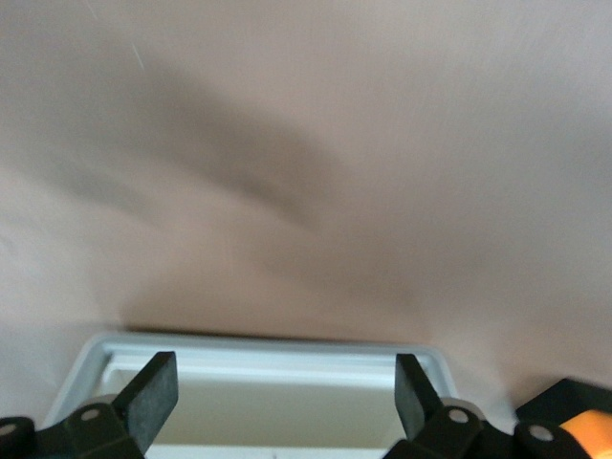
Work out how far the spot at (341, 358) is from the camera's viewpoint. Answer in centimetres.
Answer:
Around 29.8 centimetres.
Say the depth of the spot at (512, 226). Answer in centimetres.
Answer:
23.4 centimetres or so.
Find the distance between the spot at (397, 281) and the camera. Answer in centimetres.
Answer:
Close to 26.7 centimetres.
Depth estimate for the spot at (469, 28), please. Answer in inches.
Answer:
Depth: 6.5 inches.
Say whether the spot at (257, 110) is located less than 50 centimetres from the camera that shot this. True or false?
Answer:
true
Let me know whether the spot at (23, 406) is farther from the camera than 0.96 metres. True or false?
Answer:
false
